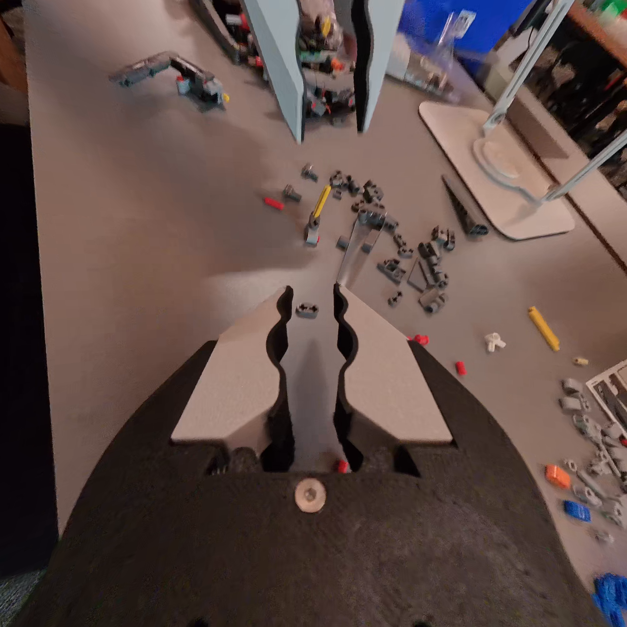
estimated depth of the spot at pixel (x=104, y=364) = 13.4 centimeters.
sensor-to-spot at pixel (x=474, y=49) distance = 51.3 centimeters.
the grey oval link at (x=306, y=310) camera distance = 17.7 centimeters.
